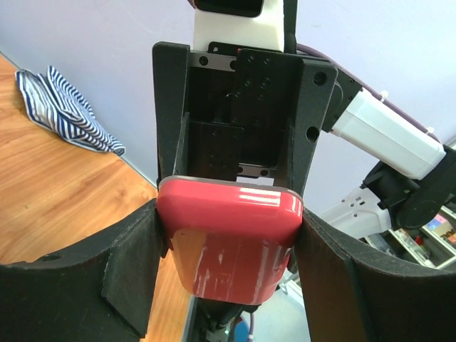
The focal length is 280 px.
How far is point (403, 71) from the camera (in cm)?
62.8
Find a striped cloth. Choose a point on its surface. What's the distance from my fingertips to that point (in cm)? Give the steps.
Where the fingertips would meet: at (230, 208), depth ≈ 14.9 cm
Striped cloth: at (55, 106), depth ≈ 51.7 cm
Forward = object depth - fingertip depth = 51.7 - 14.9 = 36.8 cm
Right of the fingertips ≈ -33.1 cm
Down from the fingertips ≈ -14.4 cm
Straight-line distance = sqrt(forward^2 + right^2 + down^2) = sqrt(36.8^2 + (-33.1)^2 + (-14.4)^2) = 51.5 cm
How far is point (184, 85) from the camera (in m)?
0.162
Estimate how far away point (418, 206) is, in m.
0.379
